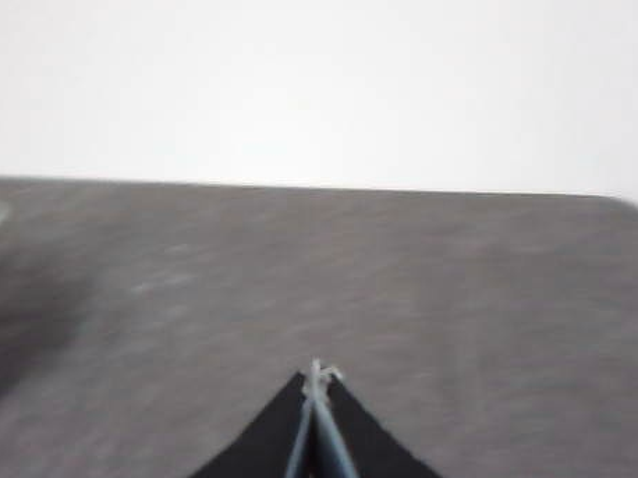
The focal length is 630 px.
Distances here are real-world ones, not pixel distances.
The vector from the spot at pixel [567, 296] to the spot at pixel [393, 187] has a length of 28.9 cm.
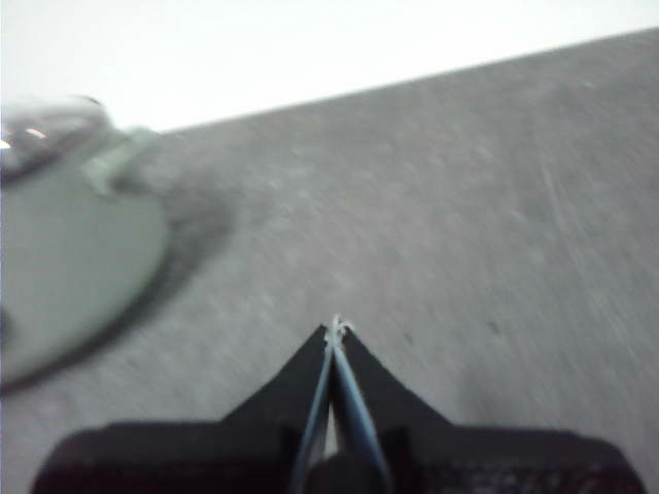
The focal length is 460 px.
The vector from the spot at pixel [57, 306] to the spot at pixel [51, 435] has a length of 8.3 cm.
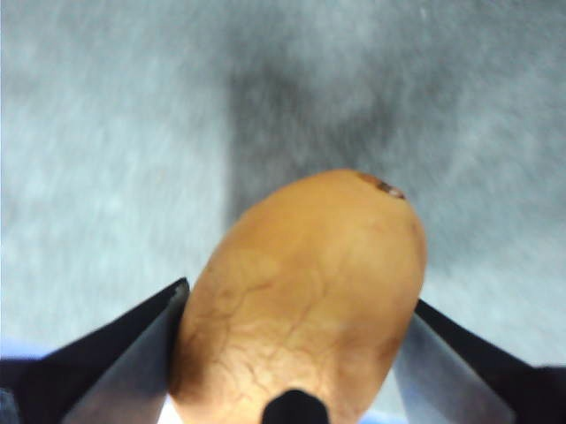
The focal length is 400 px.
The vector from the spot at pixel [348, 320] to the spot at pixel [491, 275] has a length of 7.8 cm.
